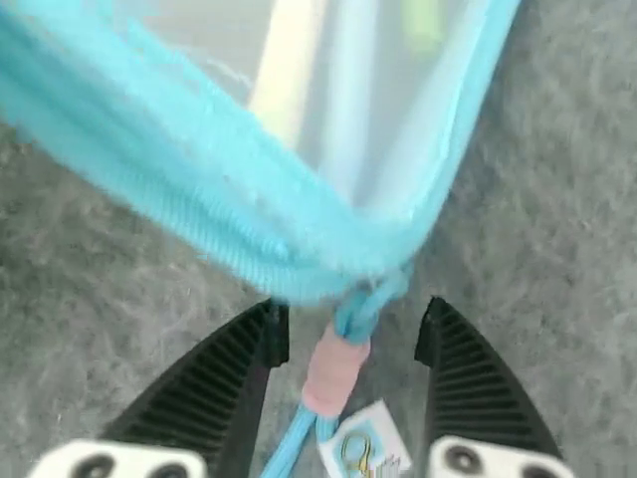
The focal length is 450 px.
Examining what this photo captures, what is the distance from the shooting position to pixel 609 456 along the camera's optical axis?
181 mm

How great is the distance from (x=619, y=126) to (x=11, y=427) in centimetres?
25.4

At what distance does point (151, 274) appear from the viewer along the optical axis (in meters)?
0.158

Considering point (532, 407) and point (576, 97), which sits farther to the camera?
point (576, 97)

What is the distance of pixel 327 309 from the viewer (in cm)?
16.6

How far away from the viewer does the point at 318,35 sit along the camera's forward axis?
165 millimetres

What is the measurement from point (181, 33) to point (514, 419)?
156 mm

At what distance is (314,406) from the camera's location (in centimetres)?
15.4

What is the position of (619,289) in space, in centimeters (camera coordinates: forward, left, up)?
(18.2, -11.8, -2.0)

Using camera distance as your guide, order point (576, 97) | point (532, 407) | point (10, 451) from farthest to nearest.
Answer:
1. point (576, 97)
2. point (10, 451)
3. point (532, 407)

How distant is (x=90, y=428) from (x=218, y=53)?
139 millimetres

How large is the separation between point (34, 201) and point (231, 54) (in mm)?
85

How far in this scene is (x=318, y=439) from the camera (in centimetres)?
16.3

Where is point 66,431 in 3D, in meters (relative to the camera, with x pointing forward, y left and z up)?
(0.155, 0.091, -0.066)

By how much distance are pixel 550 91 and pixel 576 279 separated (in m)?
0.075

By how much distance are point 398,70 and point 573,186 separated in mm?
84

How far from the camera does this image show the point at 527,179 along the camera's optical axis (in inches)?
6.97

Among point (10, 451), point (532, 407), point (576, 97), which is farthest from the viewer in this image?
point (576, 97)

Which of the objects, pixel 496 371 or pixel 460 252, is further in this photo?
pixel 460 252

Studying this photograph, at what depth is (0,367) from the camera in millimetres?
152

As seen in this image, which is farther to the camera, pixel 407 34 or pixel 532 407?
pixel 407 34

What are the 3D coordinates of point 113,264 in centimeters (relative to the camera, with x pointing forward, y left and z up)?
(15.7, 7.4, -0.9)

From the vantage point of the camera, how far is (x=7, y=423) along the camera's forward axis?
6.02 inches
